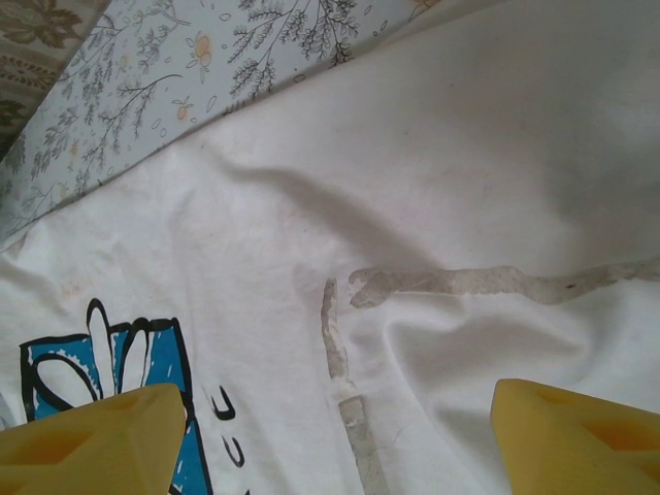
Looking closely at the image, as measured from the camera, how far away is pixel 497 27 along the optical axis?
0.499 feet

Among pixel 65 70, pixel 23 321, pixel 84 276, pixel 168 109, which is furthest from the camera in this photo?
pixel 23 321

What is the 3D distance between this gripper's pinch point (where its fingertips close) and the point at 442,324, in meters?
0.08

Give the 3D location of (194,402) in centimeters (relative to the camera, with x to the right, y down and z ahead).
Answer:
(-8.8, 9.8, 25.3)

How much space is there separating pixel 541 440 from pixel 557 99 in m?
0.12

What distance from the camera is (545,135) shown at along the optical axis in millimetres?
143

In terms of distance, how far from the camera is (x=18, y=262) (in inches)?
14.58

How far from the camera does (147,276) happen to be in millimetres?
282

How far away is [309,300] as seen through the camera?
202 millimetres

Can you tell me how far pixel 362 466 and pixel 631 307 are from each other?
12.9cm

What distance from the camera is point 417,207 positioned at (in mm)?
170

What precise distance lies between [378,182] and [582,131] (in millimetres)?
79

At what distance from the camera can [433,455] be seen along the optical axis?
16.6 cm

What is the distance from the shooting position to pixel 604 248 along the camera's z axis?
13.3cm

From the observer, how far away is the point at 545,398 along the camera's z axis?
79 millimetres

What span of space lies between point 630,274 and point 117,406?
14.9cm

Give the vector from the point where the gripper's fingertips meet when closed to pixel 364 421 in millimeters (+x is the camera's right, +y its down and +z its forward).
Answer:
(13, 44, 91)

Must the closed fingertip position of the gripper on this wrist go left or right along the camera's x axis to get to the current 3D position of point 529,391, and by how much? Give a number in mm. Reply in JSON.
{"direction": "right", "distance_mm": 39}

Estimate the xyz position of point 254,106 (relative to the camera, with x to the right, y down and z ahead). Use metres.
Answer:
(-0.044, -0.078, 0.224)

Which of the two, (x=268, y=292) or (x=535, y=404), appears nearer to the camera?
(x=535, y=404)

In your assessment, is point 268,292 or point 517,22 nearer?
point 517,22

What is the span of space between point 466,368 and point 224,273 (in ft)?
0.47

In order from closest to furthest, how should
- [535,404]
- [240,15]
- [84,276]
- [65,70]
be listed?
[535,404]
[240,15]
[84,276]
[65,70]

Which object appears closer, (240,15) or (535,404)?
(535,404)

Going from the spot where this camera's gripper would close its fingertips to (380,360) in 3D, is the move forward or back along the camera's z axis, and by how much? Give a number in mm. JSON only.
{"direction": "forward", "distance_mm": 86}

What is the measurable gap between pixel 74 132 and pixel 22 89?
133 millimetres

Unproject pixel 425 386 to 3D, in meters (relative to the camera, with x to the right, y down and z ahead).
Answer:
(0.039, 0.058, 0.168)
